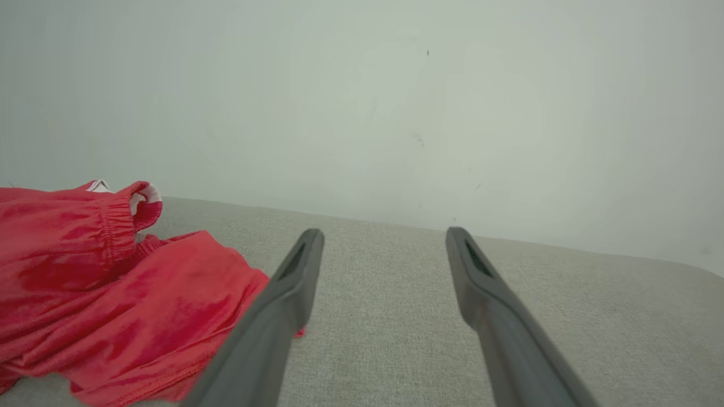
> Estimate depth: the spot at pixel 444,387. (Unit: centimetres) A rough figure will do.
21 cm
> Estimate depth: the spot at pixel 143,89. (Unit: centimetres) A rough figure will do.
60 cm
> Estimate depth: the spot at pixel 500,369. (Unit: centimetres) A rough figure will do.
6 cm
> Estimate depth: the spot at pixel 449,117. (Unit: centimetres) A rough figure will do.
62 cm
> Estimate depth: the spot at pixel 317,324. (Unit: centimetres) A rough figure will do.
25 cm
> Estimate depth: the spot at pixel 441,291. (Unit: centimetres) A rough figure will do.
30 cm
